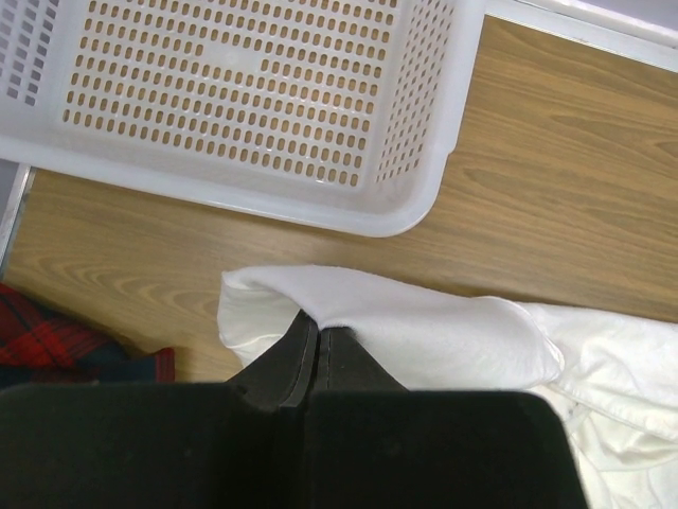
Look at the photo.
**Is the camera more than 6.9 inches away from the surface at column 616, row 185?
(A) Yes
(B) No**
(A) Yes

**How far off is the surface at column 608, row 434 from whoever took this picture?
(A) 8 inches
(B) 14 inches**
(B) 14 inches

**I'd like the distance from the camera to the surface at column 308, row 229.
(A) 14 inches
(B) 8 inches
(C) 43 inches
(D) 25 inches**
(A) 14 inches

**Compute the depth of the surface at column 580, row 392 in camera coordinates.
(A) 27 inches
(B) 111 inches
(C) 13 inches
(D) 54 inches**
(C) 13 inches

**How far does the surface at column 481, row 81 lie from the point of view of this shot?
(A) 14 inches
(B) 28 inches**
(A) 14 inches

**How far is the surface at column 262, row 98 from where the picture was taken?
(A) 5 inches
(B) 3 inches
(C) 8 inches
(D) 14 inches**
(D) 14 inches

